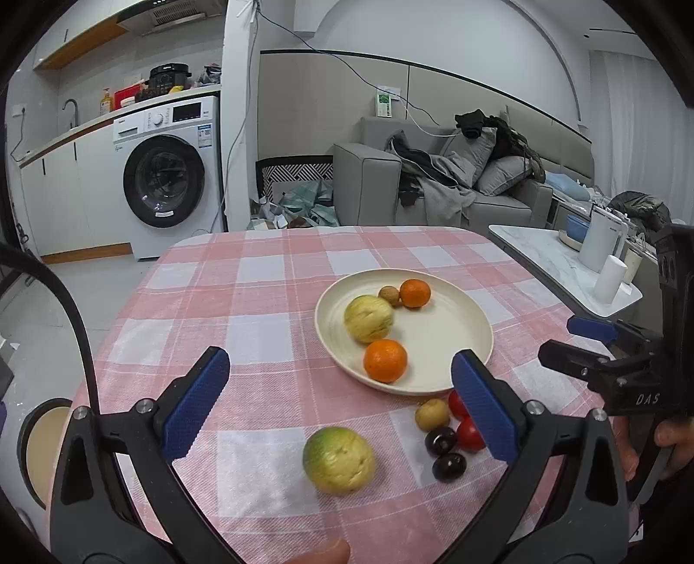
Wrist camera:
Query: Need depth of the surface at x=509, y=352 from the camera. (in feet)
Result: 0.8
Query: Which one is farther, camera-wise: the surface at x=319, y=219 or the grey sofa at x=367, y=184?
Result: surface at x=319, y=219
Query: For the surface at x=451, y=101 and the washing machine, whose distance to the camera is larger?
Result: surface at x=451, y=101
